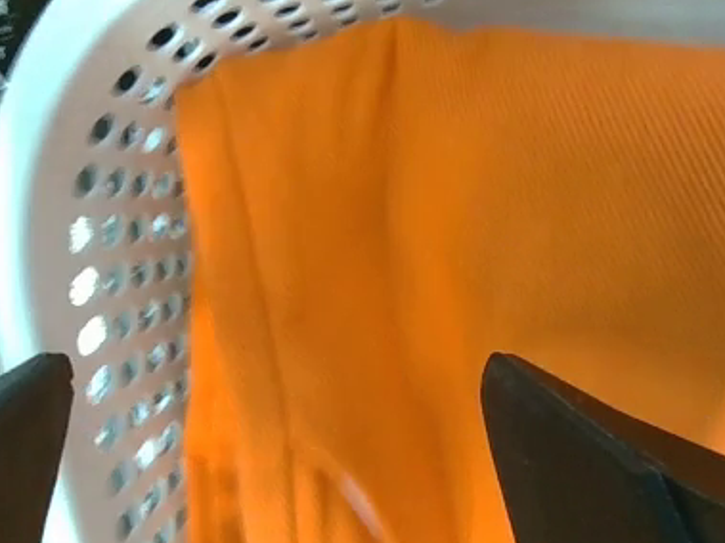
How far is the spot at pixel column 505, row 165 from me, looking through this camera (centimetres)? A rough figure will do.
about 17 cm

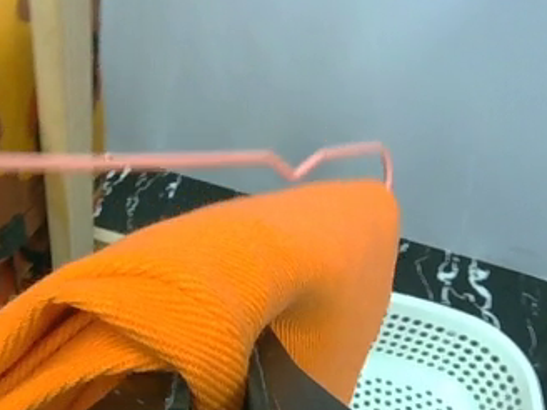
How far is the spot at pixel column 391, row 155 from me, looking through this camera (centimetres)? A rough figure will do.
about 75 cm

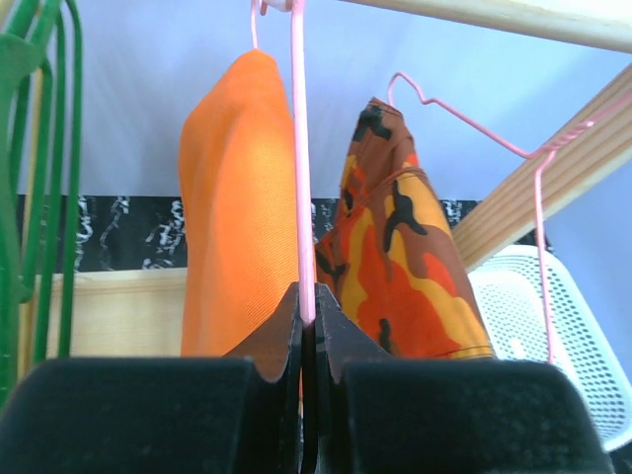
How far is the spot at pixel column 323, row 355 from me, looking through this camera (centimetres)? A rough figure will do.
about 8 cm

